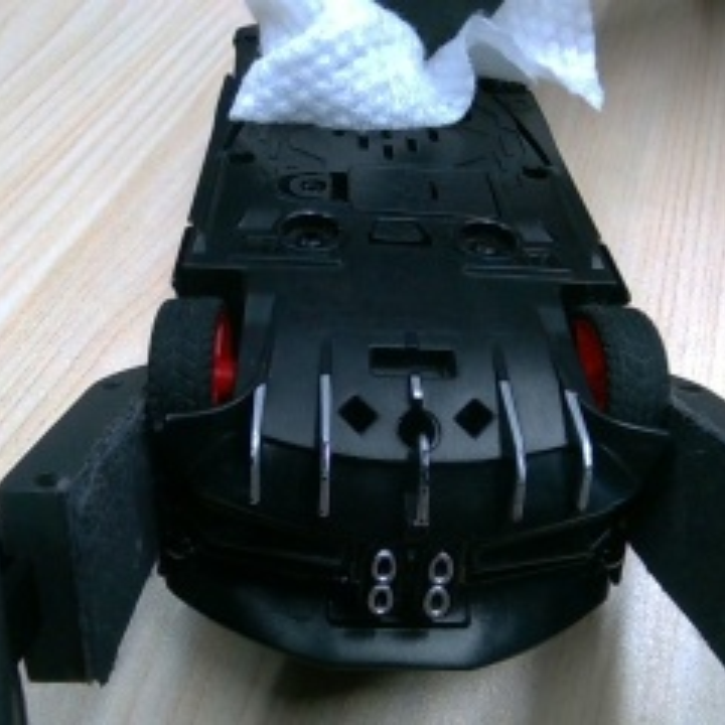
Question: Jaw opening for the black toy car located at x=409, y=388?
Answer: 2.4 in

